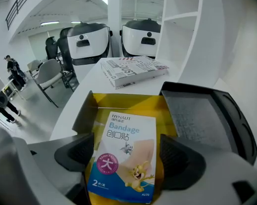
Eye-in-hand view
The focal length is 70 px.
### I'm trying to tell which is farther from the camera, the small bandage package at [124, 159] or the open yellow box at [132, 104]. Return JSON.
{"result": "open yellow box"}

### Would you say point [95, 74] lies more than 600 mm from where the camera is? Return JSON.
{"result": false}

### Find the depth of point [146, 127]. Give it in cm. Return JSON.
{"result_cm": 13.1}

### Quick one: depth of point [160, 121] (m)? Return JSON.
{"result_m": 0.144}

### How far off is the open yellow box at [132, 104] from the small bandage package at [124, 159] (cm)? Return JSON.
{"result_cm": 9.8}

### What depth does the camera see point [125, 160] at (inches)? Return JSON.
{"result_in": 3.8}

